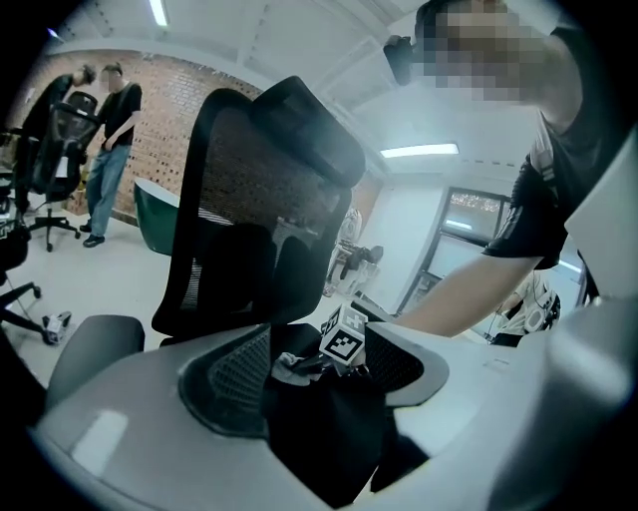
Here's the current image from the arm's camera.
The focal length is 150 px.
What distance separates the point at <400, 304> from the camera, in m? Approx. 2.34 m.
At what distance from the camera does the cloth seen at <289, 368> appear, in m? Approx. 0.29 m.
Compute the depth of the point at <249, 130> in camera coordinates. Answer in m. Approx. 0.24 m.
